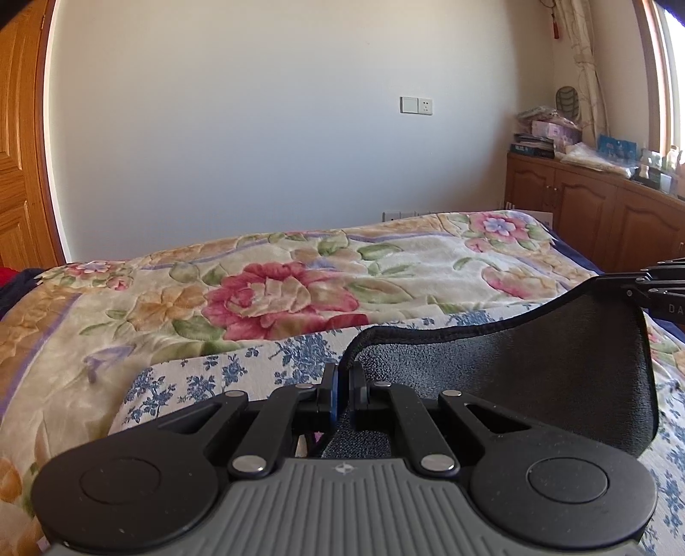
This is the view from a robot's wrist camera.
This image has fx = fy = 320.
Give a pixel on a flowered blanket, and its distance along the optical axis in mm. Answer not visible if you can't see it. (x=278, y=294), 544 mm
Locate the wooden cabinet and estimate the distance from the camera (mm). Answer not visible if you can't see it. (x=600, y=205), 987 mm
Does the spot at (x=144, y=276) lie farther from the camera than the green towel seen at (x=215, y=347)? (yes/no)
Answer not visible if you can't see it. not visible
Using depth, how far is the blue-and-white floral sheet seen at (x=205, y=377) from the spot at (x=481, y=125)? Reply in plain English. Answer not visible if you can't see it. About 1743 mm, straight-line.
